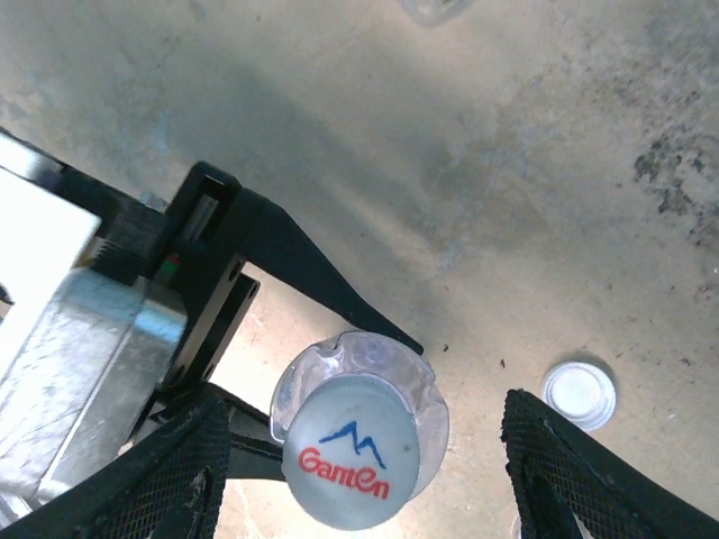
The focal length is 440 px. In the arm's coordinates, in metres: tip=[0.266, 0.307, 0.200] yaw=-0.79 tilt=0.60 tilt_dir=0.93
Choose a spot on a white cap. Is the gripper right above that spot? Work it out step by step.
White cap: at (351, 457)
Going straight down, the gripper lands at: (368, 412)
Offset right in the picture: about -0.004 m
Offset up in the picture: about -0.010 m
Picture right, in the arm's axes = (cos(yaw), sin(yaw)) = (cos(-0.79), sin(-0.79)) = (0.704, -0.710)
Picture up, in the arm's axes = (-sin(yaw), cos(yaw)) = (0.710, 0.704)
Move = offset right * picture right + offset up * picture up = -0.004 * (0.704, -0.710) + (-0.010) * (0.710, 0.704) = (-0.010, -0.004) m
Target = tip + move = (0.266, 0.307) + (-0.010, -0.004) = (0.256, 0.303) m
Length of the move = sqrt((-0.010)^2 + (-0.004)^2) = 0.011 m
Lined up (within 0.02 m)? 0.011 < 0.02, so yes
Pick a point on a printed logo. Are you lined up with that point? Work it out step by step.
Printed logo: at (361, 480)
Going straight down, the gripper lands at: (368, 412)
Offset right in the picture: about -0.002 m
Offset up in the picture: about -0.015 m
Picture right, in the arm's axes = (cos(yaw), sin(yaw)) = (cos(-0.79), sin(-0.79)) = (0.704, -0.710)
Picture up, in the arm's axes = (-sin(yaw), cos(yaw)) = (0.710, 0.704)
Move = offset right * picture right + offset up * picture up = -0.002 * (0.704, -0.710) + (-0.015) * (0.710, 0.704) = (-0.012, -0.009) m
Target = tip + move = (0.266, 0.307) + (-0.012, -0.009) = (0.254, 0.298) m
Length of the move = sqrt((-0.012)^2 + (-0.009)^2) = 0.015 m
Lined up (within 0.02 m)? 0.015 < 0.02, so yes
